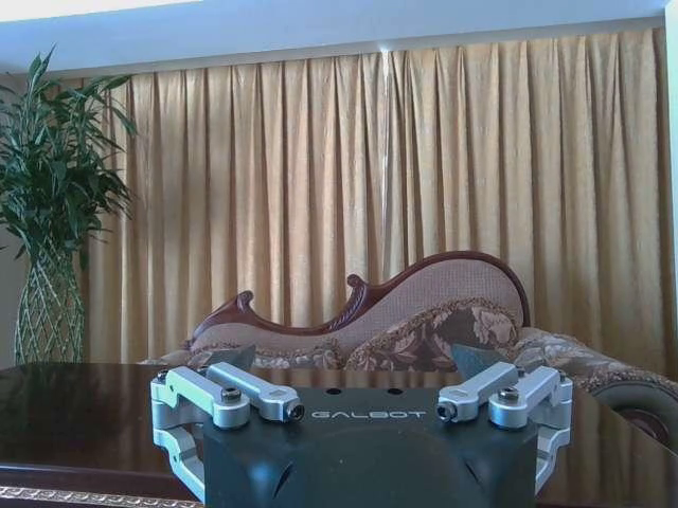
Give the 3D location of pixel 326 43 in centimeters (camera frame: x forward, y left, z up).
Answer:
(236.0, 4.1, 122.2)

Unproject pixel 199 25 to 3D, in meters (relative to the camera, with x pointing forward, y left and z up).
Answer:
(2.126, 0.693, 1.198)

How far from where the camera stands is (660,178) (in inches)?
91.37

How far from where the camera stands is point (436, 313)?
1.73m

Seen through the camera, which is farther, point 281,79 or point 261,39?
point 281,79

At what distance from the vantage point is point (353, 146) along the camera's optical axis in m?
2.59

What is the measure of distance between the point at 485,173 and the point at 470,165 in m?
0.10

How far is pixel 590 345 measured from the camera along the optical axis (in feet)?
7.65

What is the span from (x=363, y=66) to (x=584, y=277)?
6.031 feet

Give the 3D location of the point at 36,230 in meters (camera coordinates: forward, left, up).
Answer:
(2.080, 1.504, 0.137)

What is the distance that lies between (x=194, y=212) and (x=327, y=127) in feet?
3.40

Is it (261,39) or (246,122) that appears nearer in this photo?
(261,39)

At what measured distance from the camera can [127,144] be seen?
2.81 m

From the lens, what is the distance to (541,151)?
2.46m

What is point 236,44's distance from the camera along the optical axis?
2.34 metres

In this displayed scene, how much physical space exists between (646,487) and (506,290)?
1572 millimetres

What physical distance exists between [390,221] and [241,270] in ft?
3.31

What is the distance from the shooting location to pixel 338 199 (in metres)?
2.61

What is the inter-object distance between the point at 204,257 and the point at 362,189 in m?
1.13

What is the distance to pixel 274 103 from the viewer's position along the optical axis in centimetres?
267.5
